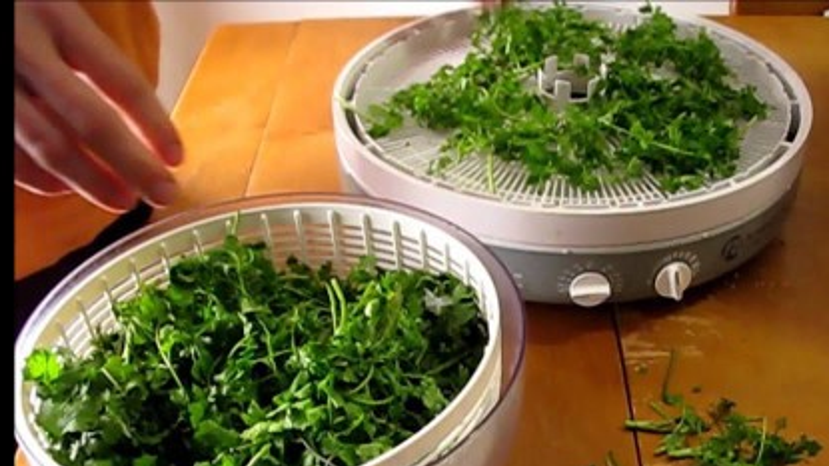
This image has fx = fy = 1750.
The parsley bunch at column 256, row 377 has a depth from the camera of 87.3 cm.
